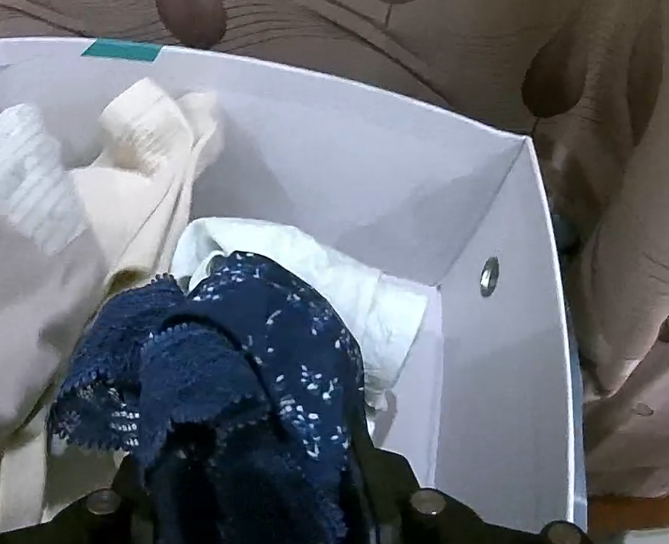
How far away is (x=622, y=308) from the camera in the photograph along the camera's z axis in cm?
24.0

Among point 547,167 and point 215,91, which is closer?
point 215,91

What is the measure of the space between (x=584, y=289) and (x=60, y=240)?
0.297m

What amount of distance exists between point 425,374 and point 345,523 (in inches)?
6.18

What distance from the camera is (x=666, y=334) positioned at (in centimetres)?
32.2

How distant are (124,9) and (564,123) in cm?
36.7

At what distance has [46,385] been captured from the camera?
0.337 ft

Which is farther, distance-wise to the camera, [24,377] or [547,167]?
[547,167]

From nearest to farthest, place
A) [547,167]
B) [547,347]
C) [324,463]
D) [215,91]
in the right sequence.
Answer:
[324,463] → [547,347] → [215,91] → [547,167]

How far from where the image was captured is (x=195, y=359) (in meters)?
0.086

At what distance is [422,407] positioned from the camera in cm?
22.2

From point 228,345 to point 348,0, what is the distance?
276mm

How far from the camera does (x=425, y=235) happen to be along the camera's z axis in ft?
0.771

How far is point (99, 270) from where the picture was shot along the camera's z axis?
12.6 cm

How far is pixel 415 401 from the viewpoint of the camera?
224 millimetres

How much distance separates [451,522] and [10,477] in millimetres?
104

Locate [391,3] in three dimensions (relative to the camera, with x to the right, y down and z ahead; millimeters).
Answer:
(44, -177, 276)

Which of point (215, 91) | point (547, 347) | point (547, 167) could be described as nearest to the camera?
point (547, 347)

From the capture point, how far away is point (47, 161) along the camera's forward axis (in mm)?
126

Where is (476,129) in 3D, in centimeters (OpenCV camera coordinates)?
(6.0, -5.9, 18.4)

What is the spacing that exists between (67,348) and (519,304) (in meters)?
0.149

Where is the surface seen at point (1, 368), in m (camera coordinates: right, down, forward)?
(-0.077, 0.022, 0.088)

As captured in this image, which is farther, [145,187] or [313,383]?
[145,187]
